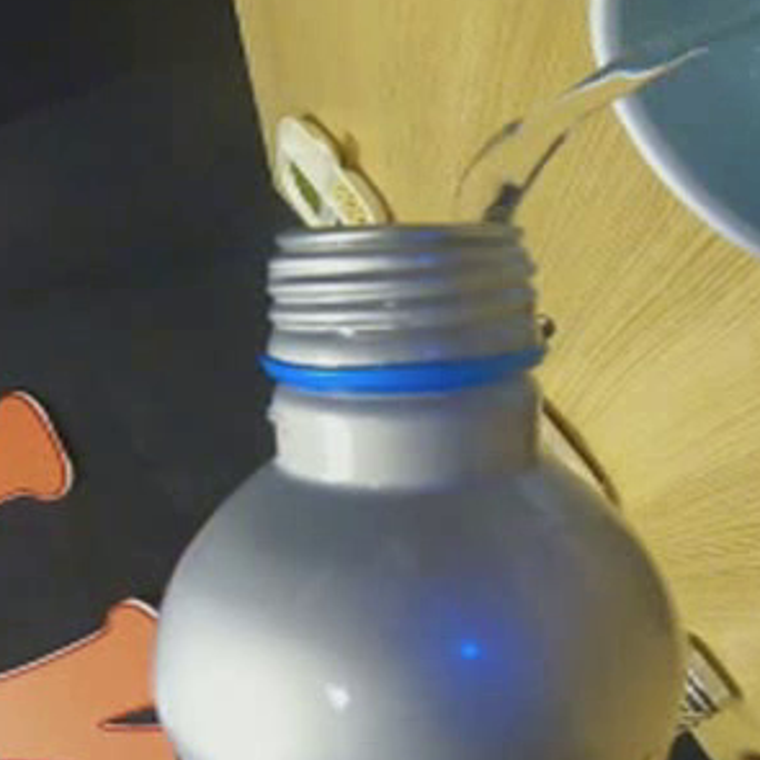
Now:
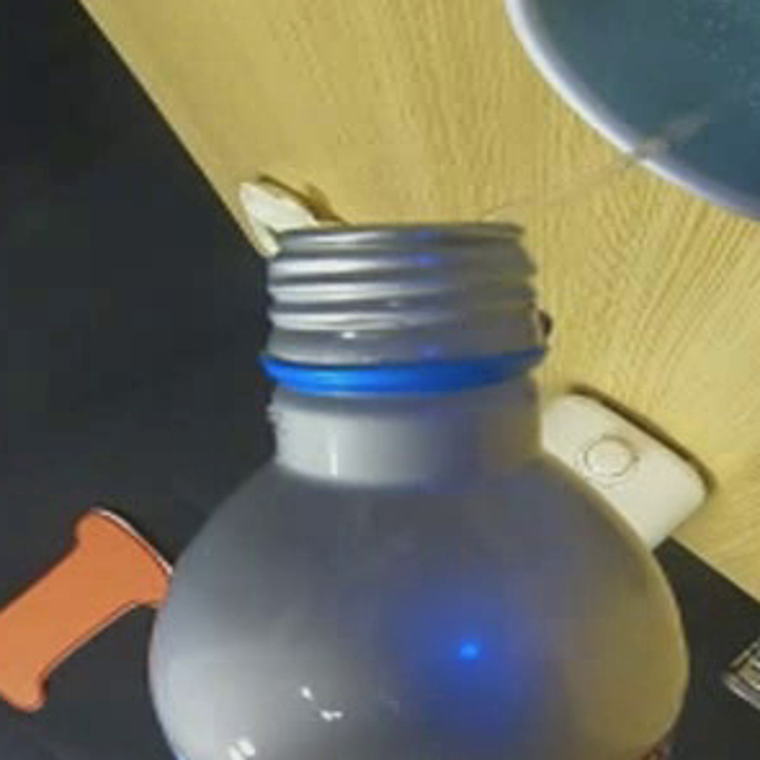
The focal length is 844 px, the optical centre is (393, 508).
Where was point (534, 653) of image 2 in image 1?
moved
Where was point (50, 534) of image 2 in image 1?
out of view
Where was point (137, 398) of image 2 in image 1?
[99, 296]
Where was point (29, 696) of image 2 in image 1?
out of view
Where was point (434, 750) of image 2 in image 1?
moved
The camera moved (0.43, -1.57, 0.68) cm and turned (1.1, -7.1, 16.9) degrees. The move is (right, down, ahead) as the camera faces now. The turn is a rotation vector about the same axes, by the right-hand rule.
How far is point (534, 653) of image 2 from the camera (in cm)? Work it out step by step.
In image 1: it moved, so can't triangulate
Estimated depth ≈ 8.5 cm
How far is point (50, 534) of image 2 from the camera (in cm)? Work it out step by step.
In image 1: out of view, so can't triangulate
Estimated depth ≈ 64.6 cm
